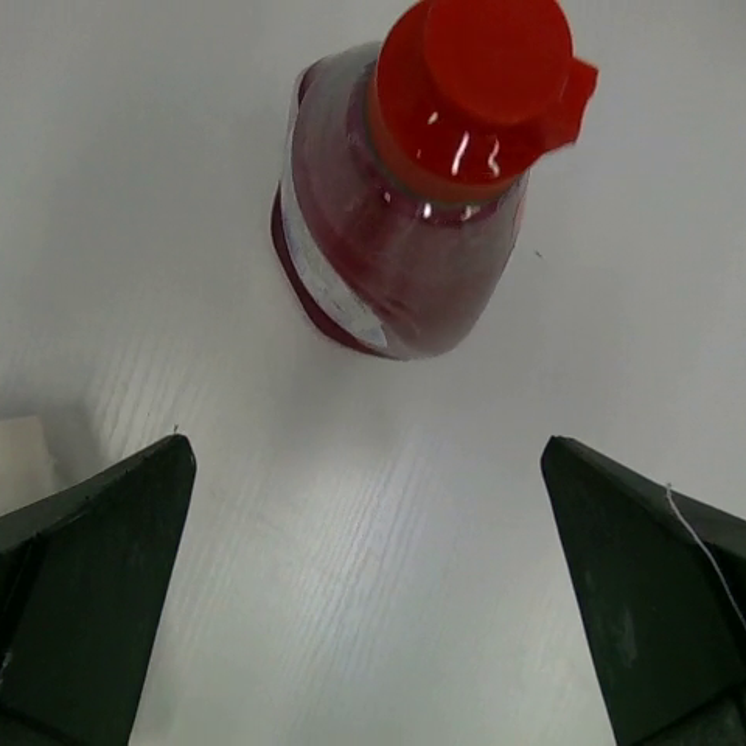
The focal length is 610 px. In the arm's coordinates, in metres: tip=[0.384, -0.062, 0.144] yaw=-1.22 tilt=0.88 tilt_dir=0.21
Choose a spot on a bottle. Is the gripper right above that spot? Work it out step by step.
Bottle: pixel (417, 131)
Going straight down, the gripper lands at: (328, 419)
Offset right in the image ≈ -0.002 m
Offset up in the image ≈ 0.058 m
Image right, in the arm's axes = (cos(yaw), sin(yaw)) = (cos(-1.22), sin(-1.22)) = (0.344, -0.939)
Image up, in the arm's axes = (-sin(yaw), cos(yaw)) = (0.939, 0.344)
Move = offset right * image right + offset up * image up = -0.002 * (0.344, -0.939) + 0.058 * (0.939, 0.344) = (0.054, 0.022) m
Goal = tip + move = (0.384, -0.062) + (0.054, 0.022) = (0.438, -0.040) m
Length of the move = sqrt(0.054^2 + 0.022^2) = 0.058 m
Lined up (within 0.02 m)? 0.058 >= 0.02, so no
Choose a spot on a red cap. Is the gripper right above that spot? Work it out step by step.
Red cap: pixel (482, 89)
Going straight down, the gripper lands at: (328, 419)
Offset right in the image ≈ 0.005 m
Offset up in the image ≈ 0.061 m
Image right, in the arm's axes = (cos(yaw), sin(yaw)) = (cos(-1.22), sin(-1.22)) = (0.344, -0.939)
Image up, in the arm's axes = (-sin(yaw), cos(yaw)) = (0.939, 0.344)
Move = offset right * image right + offset up * image up = 0.005 * (0.344, -0.939) + 0.061 * (0.939, 0.344) = (0.059, 0.016) m
Goal = tip + move = (0.384, -0.062) + (0.059, 0.016) = (0.443, -0.046) m
Length of the move = sqrt(0.059^2 + 0.016^2) = 0.061 m
Lined up (within 0.02 m)? 0.061 >= 0.02, so no
